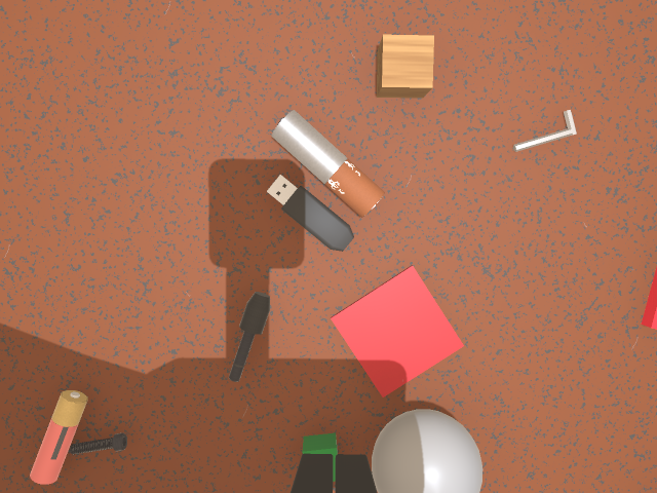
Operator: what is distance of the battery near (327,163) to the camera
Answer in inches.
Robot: Roughly 11 inches.
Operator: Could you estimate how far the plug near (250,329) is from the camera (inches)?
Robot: Roughly 11 inches.
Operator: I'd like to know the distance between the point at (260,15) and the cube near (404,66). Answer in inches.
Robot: Roughly 3 inches.
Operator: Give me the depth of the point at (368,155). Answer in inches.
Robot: Roughly 11 inches.
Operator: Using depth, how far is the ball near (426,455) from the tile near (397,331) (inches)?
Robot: Roughly 3 inches.
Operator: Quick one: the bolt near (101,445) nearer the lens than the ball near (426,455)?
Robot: No.
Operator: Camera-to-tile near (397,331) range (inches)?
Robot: Roughly 11 inches.
